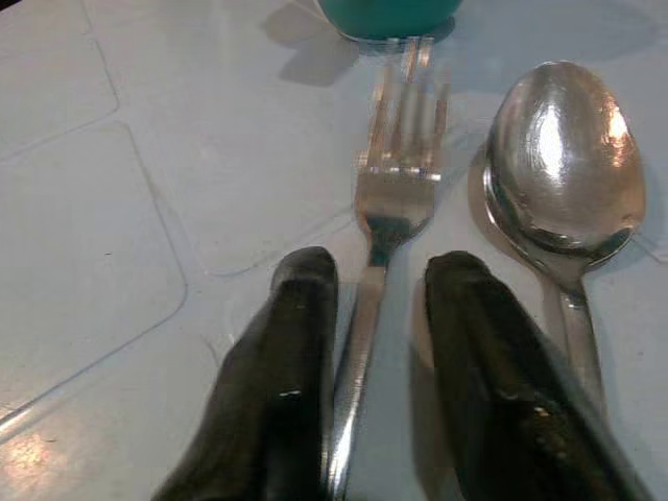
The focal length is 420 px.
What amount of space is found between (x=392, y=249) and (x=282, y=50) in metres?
0.13

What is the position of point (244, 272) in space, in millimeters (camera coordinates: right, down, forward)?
(-23, 7, 112)

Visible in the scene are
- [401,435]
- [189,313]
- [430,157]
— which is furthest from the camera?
[430,157]

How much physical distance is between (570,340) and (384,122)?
9.3 cm

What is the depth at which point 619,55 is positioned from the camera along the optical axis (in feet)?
0.59

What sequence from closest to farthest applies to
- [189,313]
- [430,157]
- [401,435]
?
[401,435] < [189,313] < [430,157]

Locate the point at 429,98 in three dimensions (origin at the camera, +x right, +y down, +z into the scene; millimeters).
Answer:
(37, -56, 161)

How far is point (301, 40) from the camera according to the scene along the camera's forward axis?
0.21m

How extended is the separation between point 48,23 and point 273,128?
0.19 metres

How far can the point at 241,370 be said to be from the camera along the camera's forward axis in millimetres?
70

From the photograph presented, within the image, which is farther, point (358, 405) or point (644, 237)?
point (644, 237)

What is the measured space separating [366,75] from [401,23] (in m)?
0.03

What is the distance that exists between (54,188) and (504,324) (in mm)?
144

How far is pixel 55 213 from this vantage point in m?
0.13

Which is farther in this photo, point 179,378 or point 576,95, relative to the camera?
point 576,95

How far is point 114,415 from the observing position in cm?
8.9

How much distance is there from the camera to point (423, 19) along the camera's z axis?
0.18m

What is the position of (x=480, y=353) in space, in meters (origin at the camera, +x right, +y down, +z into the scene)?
(0.025, 0.018, 0.073)

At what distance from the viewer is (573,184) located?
109 mm

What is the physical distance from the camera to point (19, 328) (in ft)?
0.35

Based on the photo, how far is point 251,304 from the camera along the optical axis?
0.10m

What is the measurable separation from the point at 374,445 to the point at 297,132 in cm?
10.9

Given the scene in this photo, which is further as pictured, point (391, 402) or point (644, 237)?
point (644, 237)
